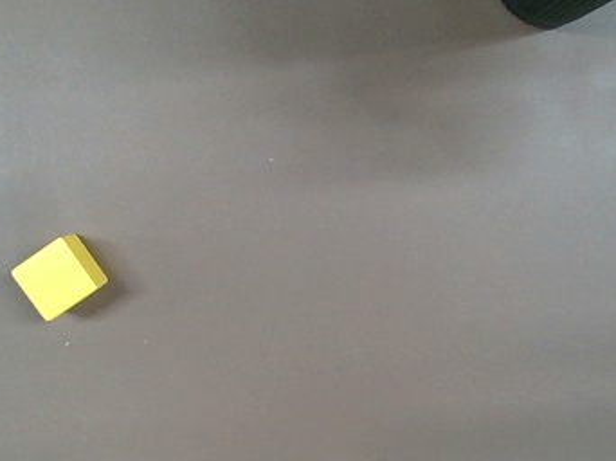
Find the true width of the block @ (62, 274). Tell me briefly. 59 mm or so.
